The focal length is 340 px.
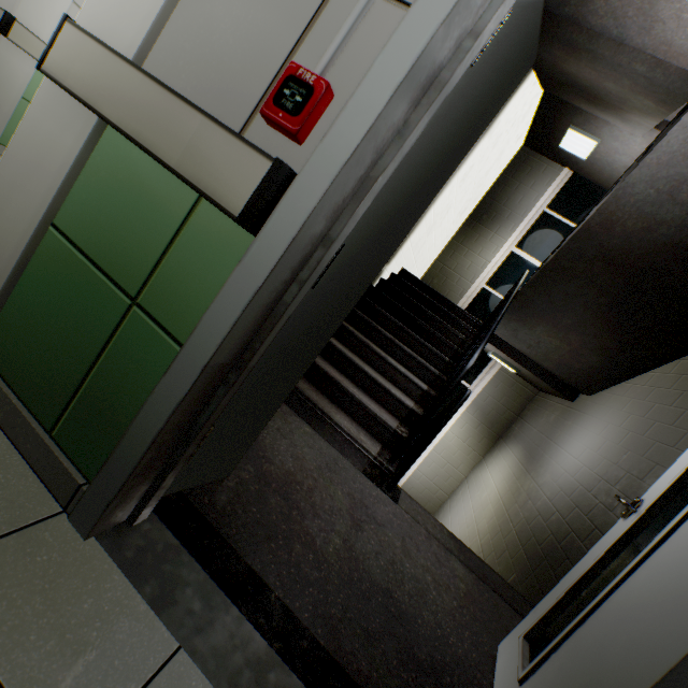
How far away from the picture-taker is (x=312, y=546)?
60.1 inches

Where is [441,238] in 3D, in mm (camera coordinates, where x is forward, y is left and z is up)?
(6062, -1715, 1866)

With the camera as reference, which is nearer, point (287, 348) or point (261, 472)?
point (287, 348)

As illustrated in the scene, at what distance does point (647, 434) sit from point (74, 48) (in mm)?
4222

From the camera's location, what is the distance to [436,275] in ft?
22.3

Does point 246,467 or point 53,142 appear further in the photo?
point 246,467

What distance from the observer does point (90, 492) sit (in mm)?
968

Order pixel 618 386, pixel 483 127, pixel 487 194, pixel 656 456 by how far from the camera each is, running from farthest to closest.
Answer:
pixel 487 194 > pixel 618 386 > pixel 656 456 > pixel 483 127

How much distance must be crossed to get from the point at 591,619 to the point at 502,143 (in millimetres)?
5908

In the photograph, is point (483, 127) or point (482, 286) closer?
point (483, 127)

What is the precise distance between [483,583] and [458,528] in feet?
10.4

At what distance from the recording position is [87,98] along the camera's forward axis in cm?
99

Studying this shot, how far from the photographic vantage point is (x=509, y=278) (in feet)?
21.7

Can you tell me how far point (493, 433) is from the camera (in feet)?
21.0

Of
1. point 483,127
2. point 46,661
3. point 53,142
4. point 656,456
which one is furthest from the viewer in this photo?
point 656,456

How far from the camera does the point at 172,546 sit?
43.9 inches

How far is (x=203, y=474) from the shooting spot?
4.48 ft

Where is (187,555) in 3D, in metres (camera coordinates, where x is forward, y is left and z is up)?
(1.12, 0.51, -0.69)

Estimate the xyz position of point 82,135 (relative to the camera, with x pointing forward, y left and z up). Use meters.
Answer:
(1.03, 0.78, 0.62)

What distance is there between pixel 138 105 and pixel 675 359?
4530mm

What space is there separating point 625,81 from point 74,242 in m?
4.09

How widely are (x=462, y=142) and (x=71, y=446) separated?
1.63 m

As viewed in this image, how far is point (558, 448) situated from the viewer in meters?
4.12
